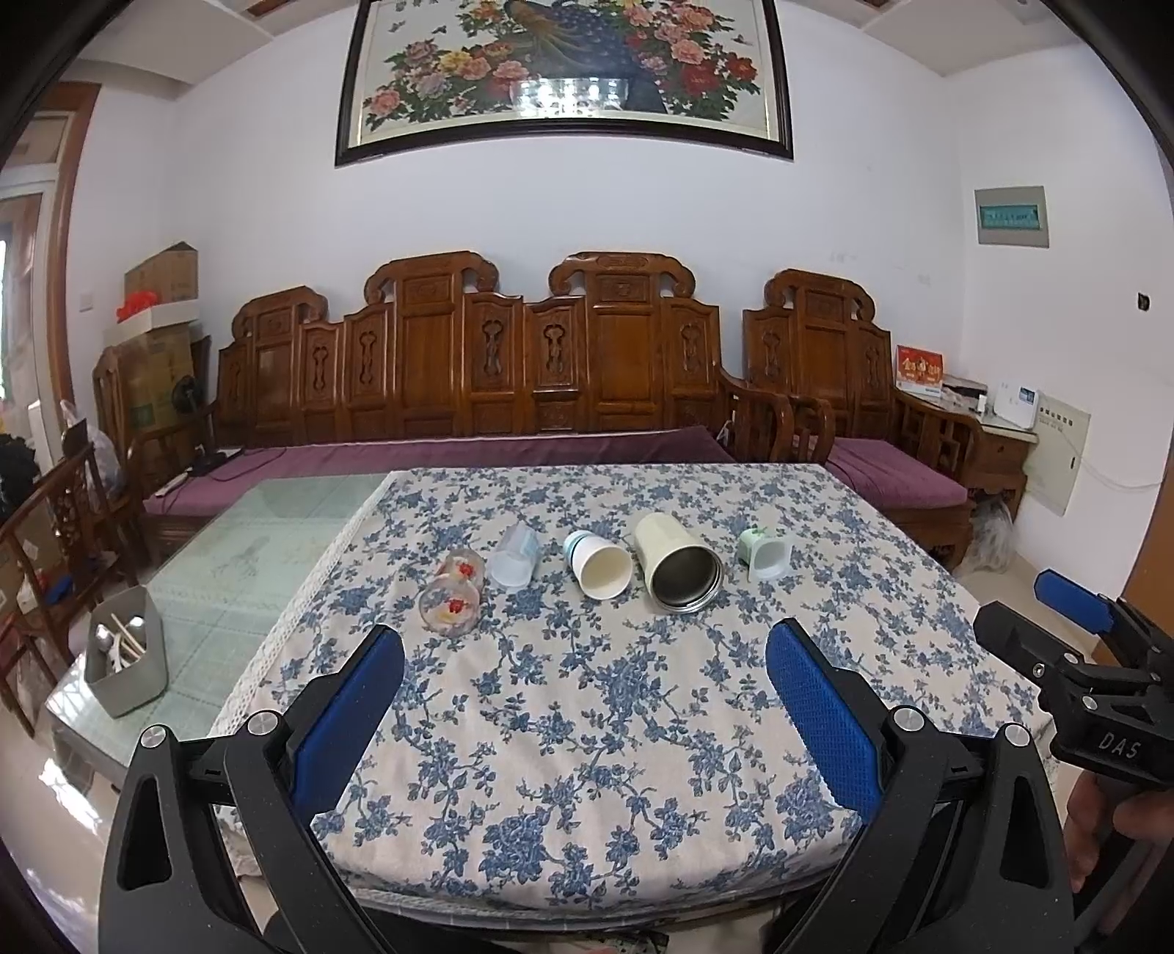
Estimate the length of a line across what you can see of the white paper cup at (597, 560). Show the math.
Physical span: about 7.2 cm
Endpoints: (583, 592), (607, 539)
Apparent span = sqrt((607 - 583)^2 + (592 - 539)^2) = 58 px
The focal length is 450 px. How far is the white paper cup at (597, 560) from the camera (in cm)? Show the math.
Distance from the camera = focal length * physical span / apparent span = 450 * 7.2 / 58 = 55.9 cm
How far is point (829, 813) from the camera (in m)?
0.263
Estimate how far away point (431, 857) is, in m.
0.242
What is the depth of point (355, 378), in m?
1.510
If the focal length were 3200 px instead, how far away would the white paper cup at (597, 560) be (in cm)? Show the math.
Distance from the camera = focal length * physical span / apparent span = 3200 * 7.2 / 58 = 397.2 cm
